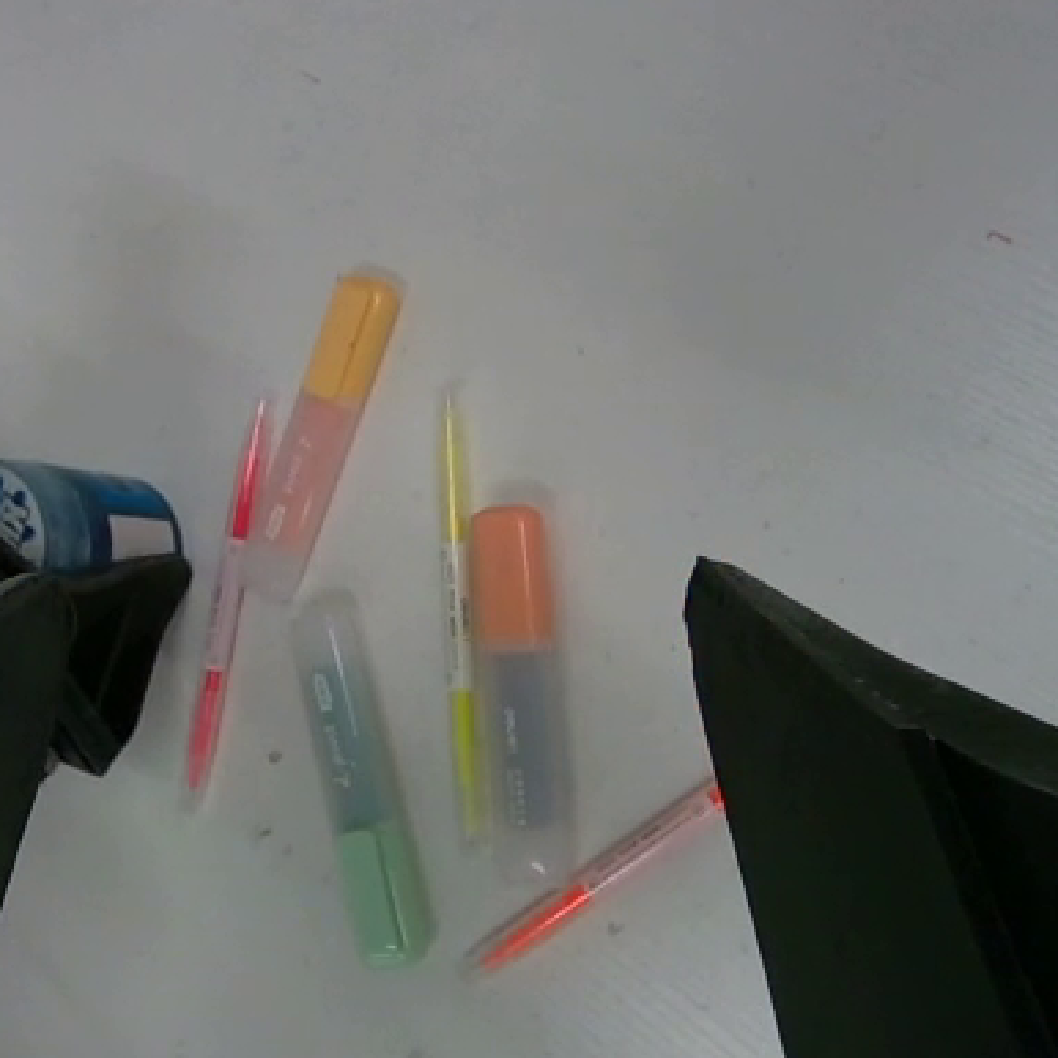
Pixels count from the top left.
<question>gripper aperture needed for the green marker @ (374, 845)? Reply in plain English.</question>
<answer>About 2.3 cm, judging by the image.</answer>
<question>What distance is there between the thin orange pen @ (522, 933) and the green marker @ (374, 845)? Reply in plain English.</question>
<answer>It comes to 5.4 cm.</answer>
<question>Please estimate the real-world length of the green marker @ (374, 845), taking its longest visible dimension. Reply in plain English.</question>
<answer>12.2 cm or so.</answer>
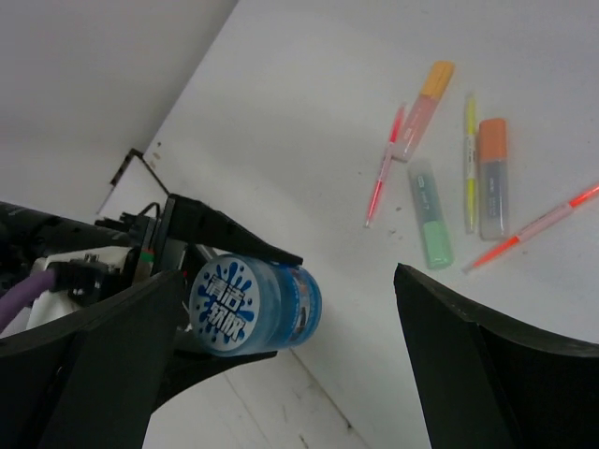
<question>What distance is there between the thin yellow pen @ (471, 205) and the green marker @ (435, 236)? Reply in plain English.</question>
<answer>It comes to 4.5 cm.</answer>
